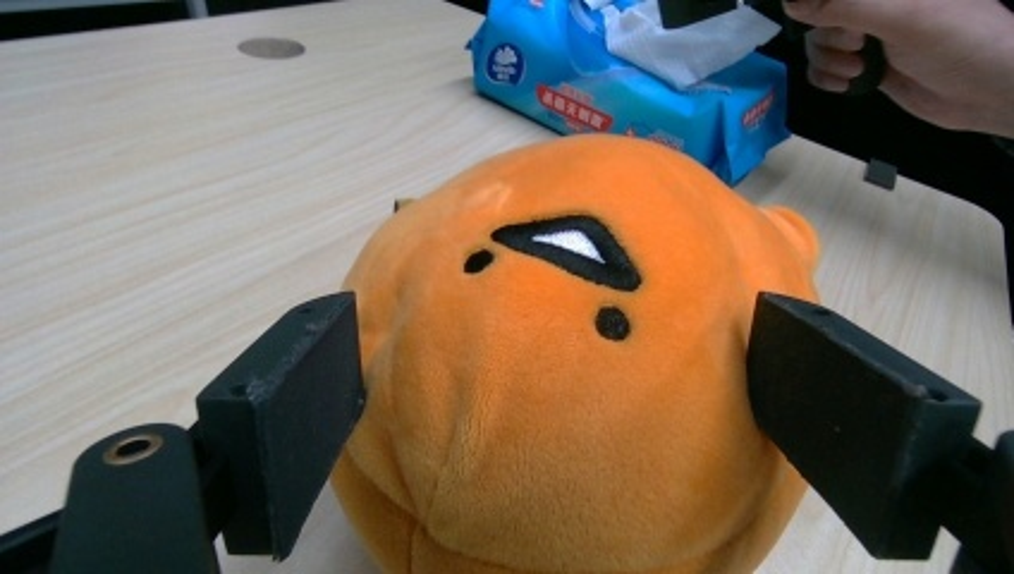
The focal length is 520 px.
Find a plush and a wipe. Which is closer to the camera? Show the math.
Plush: at (558, 450), depth: about 7.9 cm
Wipe: at (680, 53), depth: about 30.6 cm
Depths: 7.9 < 30.6
Answer: plush
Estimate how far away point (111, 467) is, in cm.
5.6
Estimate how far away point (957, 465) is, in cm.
6.4
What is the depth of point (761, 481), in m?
0.091
